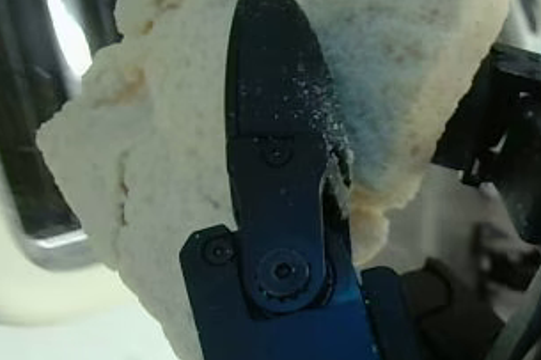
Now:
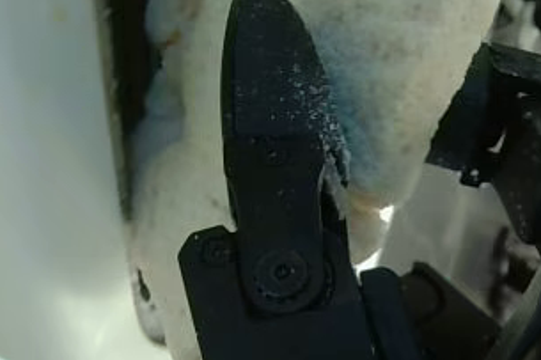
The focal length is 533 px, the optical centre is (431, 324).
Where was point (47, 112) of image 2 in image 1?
out of view
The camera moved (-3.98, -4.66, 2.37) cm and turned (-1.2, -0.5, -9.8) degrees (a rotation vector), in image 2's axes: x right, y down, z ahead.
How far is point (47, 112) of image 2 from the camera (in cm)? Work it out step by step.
Same point in image 1: out of view, so can't triangulate
Estimated depth ≈ 11.0 cm
